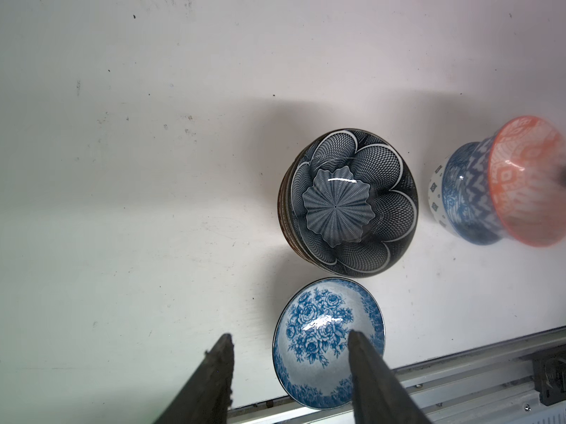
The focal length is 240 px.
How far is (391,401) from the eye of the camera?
0.201ft

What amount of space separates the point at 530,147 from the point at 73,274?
0.485 meters

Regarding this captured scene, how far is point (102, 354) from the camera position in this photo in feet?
0.806

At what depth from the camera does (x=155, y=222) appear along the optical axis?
260 millimetres

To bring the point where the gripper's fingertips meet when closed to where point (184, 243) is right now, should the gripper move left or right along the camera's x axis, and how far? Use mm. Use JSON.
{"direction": "left", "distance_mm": 110}

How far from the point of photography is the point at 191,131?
27.0 cm

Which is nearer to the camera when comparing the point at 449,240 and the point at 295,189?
the point at 295,189

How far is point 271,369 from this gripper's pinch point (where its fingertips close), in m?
0.217

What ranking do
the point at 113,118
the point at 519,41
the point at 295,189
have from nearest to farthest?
the point at 295,189 < the point at 113,118 < the point at 519,41

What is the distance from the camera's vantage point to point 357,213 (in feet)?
0.765

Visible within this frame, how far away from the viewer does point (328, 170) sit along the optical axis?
22.6cm

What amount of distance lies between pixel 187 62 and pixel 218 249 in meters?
0.201

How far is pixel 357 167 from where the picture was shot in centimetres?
22.5

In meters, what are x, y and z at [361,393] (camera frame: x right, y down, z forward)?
(0.027, 0.058, 0.080)

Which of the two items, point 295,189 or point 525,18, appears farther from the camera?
point 525,18

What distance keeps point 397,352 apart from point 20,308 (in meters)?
0.410

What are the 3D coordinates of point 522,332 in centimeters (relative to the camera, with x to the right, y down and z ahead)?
(37.0, 17.4, 35.0)

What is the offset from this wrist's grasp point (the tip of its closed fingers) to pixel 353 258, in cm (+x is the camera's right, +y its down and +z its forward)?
(5.6, -1.2, 10.8)

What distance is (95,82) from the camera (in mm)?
255

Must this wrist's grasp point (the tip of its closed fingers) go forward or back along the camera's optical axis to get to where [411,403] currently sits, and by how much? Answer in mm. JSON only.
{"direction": "back", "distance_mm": 35}

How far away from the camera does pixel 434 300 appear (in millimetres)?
321

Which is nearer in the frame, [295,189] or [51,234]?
[295,189]

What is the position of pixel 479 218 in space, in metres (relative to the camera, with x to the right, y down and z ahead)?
(0.201, 0.006, 0.233)

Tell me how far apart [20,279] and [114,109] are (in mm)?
176

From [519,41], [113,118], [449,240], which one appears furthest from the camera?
[519,41]

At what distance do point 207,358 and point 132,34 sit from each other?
32.1 centimetres

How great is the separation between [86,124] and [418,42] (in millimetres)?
433
